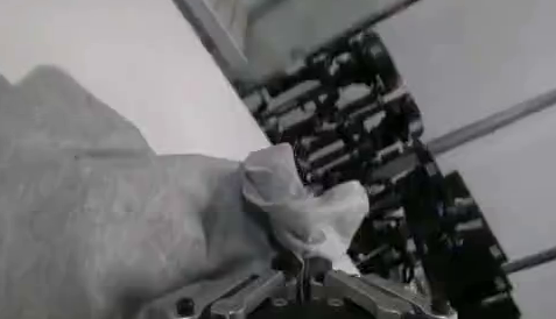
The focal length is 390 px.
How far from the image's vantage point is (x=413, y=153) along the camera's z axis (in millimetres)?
1536

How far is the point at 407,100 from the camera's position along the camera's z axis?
117.8 centimetres

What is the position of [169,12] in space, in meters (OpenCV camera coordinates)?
(-0.130, -0.177, 0.467)

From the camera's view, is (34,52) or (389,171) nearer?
(34,52)

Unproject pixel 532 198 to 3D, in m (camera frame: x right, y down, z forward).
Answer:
(1.471, 0.226, 2.206)

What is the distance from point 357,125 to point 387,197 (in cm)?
36.7

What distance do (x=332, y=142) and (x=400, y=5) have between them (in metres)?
0.536

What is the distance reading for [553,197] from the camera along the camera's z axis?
7.245 ft

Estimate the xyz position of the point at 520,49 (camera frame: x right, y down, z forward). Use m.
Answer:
(1.042, -0.473, 1.655)

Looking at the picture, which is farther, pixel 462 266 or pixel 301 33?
pixel 462 266

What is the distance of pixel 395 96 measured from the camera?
1.193m

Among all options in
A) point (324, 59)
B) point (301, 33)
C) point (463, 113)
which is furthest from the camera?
point (463, 113)

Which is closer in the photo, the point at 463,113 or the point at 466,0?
the point at 466,0

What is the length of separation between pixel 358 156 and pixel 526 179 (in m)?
1.342

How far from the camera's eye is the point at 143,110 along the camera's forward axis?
326 mm

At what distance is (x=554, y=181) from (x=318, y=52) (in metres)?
1.997

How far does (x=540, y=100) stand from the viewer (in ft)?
6.003

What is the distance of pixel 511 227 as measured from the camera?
2344mm

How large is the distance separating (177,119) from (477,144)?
1937 mm

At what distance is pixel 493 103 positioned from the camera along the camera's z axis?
181.8 centimetres

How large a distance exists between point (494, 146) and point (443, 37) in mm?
723

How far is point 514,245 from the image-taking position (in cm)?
244.2

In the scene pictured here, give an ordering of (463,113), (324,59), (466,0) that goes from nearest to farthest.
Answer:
(324,59), (466,0), (463,113)
